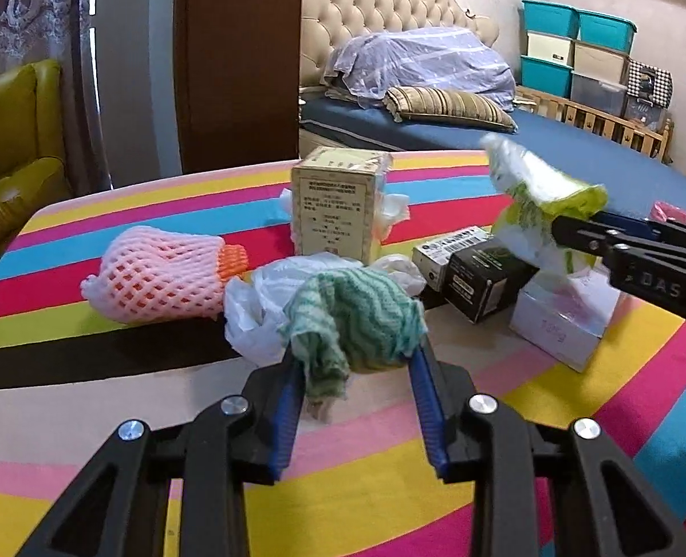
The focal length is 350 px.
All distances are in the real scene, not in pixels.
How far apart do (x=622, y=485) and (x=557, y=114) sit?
373.0 cm

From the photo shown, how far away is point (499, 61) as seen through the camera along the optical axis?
5.910 ft

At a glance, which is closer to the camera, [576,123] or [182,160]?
[182,160]

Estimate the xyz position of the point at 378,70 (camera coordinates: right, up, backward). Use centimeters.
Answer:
(16.7, 101.4, -151.0)

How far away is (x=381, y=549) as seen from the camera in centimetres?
12.1

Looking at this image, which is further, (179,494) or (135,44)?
(135,44)

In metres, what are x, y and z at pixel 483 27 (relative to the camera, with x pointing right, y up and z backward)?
(1.174, 2.120, -2.263)

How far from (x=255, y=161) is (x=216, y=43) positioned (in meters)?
0.282

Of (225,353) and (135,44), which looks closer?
(225,353)

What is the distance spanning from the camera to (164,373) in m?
0.193

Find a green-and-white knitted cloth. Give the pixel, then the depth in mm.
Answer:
(354, 310), 103 mm

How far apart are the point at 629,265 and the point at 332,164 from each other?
0.169 metres

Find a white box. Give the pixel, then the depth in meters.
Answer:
[560, 327], 0.195 meters

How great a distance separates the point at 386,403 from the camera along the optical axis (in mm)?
187

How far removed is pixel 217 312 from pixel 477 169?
449mm

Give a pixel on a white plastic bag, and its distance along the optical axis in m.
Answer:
[258,305], 0.174 m

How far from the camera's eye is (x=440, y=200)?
403 millimetres

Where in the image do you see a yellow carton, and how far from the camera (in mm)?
(337, 208), 207 mm

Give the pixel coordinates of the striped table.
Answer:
[74,422]

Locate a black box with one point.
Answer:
(486, 276)

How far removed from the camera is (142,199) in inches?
15.46

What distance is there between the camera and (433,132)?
1.248 metres

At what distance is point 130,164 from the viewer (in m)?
1.305
